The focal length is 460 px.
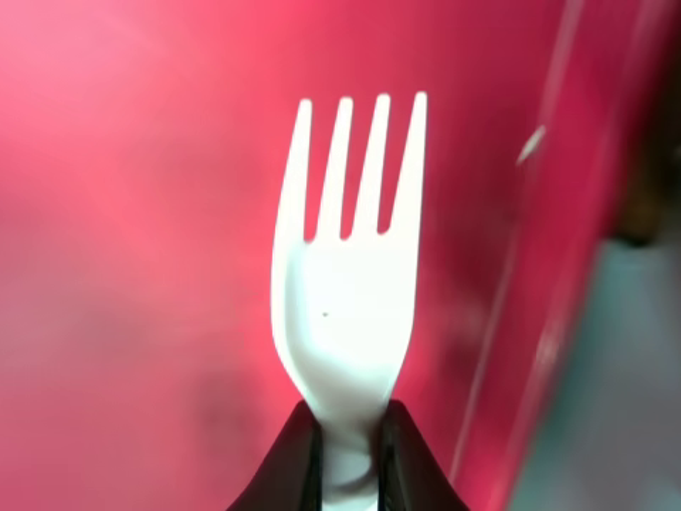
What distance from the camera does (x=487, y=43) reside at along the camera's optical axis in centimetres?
11.6

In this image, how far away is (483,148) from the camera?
0.416ft

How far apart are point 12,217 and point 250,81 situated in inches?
3.47

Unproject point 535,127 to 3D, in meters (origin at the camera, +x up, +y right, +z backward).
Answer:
(0.035, 0.053, -0.124)

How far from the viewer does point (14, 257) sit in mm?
150

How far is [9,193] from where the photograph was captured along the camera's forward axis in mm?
141

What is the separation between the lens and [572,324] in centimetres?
14.7

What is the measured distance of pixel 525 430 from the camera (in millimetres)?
166

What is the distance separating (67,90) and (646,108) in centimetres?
15.7

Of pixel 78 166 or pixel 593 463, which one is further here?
pixel 593 463

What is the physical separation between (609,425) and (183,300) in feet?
0.510

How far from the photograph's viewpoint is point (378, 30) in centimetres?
11.7

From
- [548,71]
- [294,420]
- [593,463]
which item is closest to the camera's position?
[294,420]

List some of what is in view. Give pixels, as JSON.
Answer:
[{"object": "white plastic fork", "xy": [349, 283]}]

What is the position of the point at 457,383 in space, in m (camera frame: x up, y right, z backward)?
(-0.045, 0.041, -0.160)

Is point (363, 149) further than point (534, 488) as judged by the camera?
No

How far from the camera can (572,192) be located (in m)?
0.130

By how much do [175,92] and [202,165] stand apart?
2.1 cm
